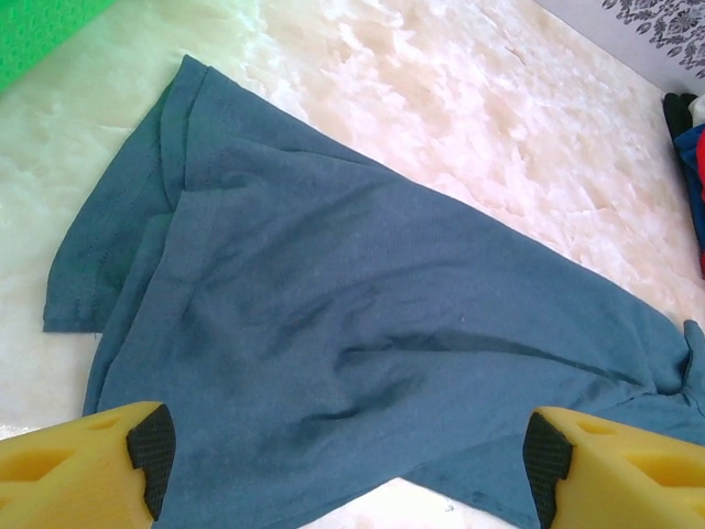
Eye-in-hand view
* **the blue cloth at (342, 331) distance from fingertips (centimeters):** 14.6
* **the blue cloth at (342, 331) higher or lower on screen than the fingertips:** higher
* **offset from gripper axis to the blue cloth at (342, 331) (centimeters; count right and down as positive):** (-0.4, 6.5)
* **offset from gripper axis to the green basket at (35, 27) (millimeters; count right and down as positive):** (-137, -84)
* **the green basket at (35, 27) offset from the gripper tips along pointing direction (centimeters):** 14.4
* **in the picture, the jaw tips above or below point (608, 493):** above
